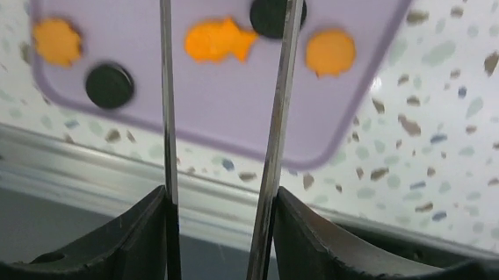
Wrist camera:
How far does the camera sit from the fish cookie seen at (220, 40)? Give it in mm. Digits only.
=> 293
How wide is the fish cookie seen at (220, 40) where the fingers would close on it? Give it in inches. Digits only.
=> 1.4
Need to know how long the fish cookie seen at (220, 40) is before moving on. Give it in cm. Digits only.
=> 6.2
